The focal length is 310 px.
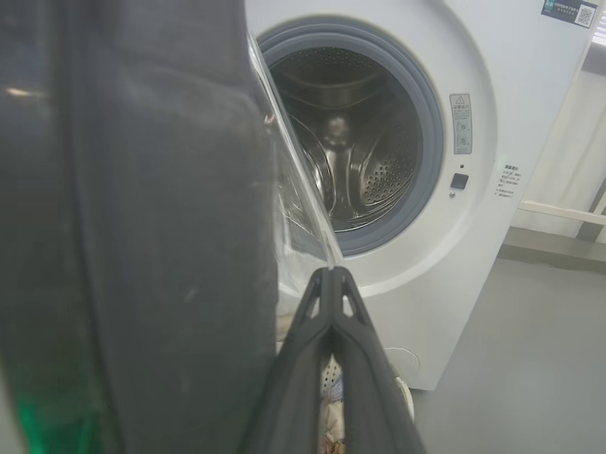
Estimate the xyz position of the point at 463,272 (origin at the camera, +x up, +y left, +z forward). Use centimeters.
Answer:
(-7.6, -26.1, 48.1)

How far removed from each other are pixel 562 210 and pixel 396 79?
131.0cm

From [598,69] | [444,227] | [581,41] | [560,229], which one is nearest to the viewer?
[581,41]

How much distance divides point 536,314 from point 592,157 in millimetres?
774

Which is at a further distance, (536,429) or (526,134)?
(536,429)

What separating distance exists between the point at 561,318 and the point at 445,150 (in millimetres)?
867

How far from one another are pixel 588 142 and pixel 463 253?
3.792 feet

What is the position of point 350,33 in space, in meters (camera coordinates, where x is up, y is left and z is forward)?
(0.240, -0.058, 0.374)

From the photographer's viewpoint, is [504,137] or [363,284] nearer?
[504,137]

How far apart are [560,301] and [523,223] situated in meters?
0.537

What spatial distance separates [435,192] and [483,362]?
1.719 feet

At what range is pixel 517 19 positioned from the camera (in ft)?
1.067

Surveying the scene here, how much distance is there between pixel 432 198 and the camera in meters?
0.456

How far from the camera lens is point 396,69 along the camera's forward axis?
15.11 inches

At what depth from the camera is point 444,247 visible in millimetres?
472

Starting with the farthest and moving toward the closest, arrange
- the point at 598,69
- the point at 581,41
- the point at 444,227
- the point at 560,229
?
1. the point at 560,229
2. the point at 598,69
3. the point at 444,227
4. the point at 581,41

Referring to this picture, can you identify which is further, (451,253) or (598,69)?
(598,69)

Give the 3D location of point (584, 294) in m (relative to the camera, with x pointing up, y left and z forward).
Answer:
(-0.252, -1.039, 1.017)

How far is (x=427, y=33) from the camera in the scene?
0.358 metres

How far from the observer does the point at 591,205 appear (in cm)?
121.8

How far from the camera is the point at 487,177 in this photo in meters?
0.417

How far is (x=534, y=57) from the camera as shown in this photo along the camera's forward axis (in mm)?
340

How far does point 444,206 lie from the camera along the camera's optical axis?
17.97 inches
